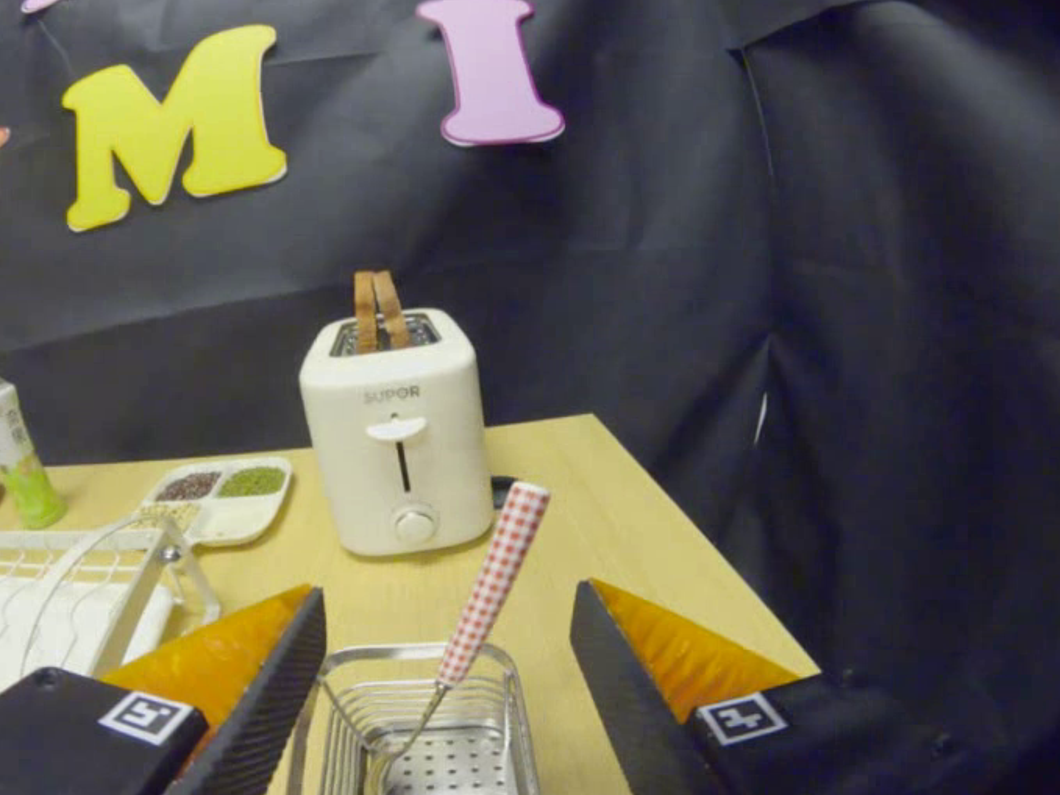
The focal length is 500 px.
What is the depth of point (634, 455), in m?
0.719
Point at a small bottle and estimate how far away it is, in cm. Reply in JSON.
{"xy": [38, 486], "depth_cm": 39.4}
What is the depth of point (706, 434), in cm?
71.8
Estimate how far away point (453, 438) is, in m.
0.328
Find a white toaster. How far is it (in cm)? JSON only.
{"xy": [391, 400], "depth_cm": 31.1}
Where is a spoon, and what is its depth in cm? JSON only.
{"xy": [523, 509], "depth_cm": 13.0}
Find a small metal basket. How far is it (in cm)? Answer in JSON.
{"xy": [377, 673], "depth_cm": 24.8}
